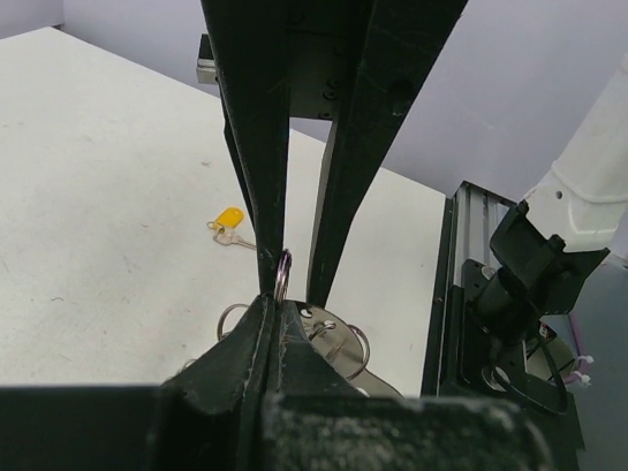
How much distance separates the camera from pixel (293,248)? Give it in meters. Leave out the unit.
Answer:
0.51
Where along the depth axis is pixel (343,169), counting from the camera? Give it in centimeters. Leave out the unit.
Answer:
13
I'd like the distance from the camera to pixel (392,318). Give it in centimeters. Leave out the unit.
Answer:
47
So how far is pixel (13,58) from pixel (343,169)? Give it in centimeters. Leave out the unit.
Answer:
70
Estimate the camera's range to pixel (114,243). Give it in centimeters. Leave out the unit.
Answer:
43
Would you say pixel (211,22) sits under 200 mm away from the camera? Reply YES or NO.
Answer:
YES.
